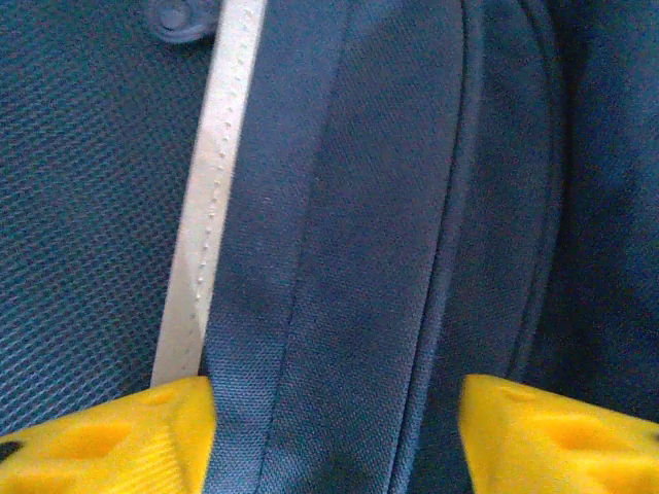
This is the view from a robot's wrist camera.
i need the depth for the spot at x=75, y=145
Roughly 9.7 centimeters from the viewpoint.
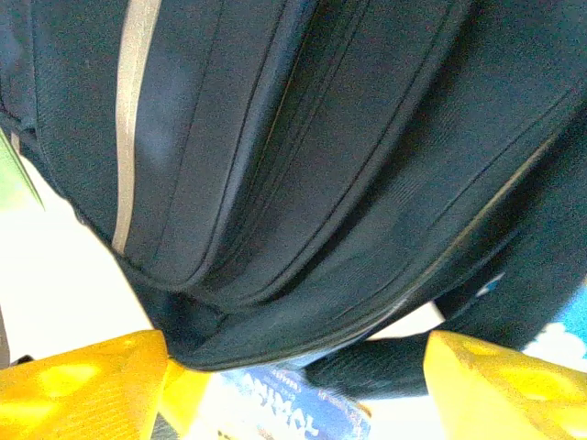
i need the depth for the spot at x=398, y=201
Roughly 10.2 centimeters from the viewpoint.
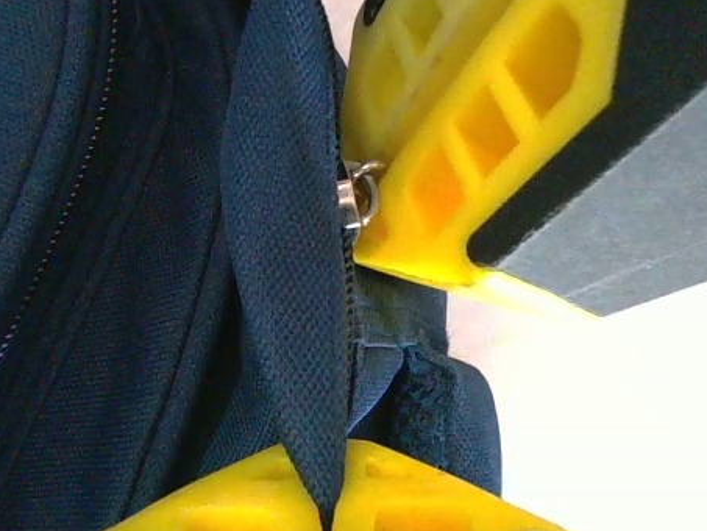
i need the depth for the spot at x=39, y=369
Roughly 10.1 centimeters from the viewpoint.
